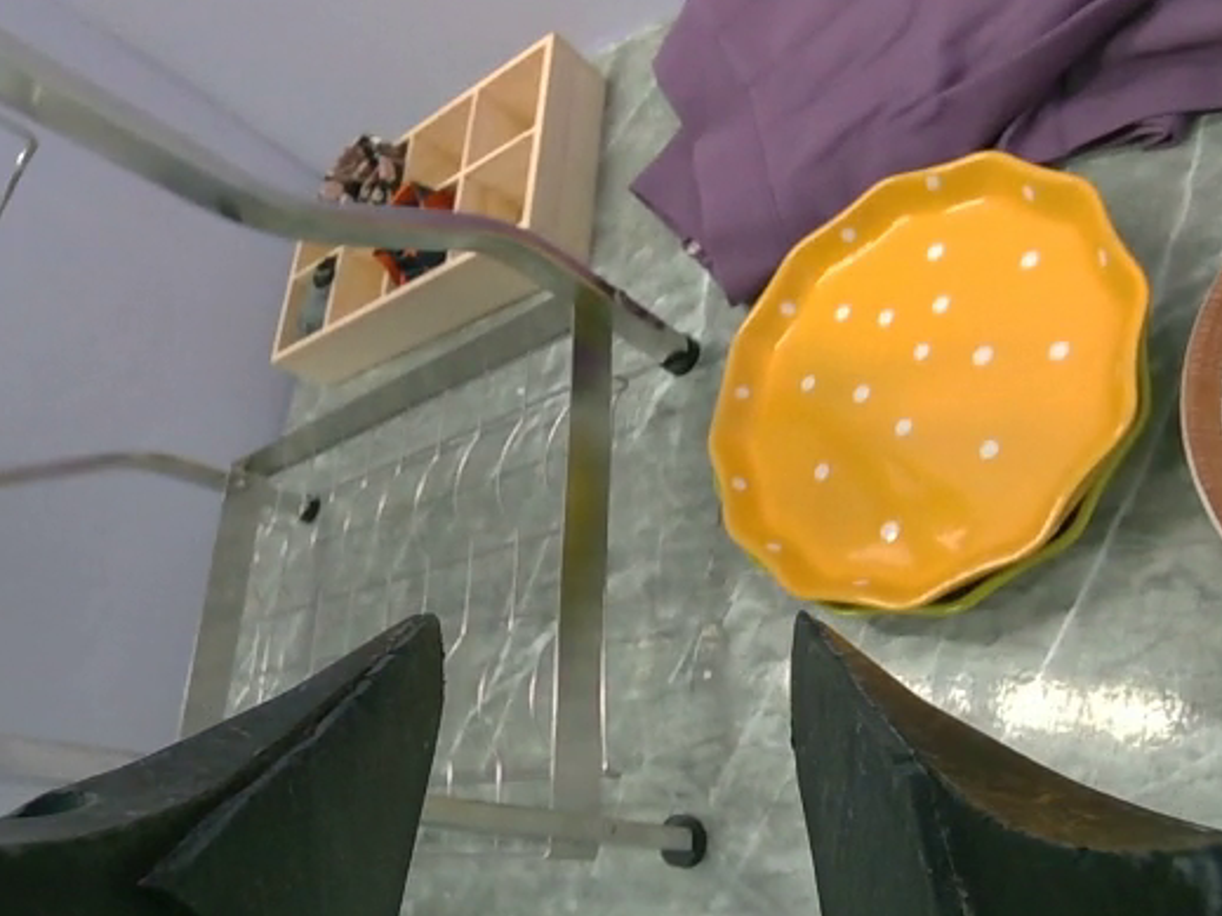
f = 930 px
Input: Quick check: width of the orange dotted plate at 933,382? Measure in mm. No need to be exact. Spell it out.
Output: One hundred ninety-two millimetres.
Input: Which sits further from the lens, the orange dotted plate at 933,382 or the small wooden compartment box?
Output: The small wooden compartment box.
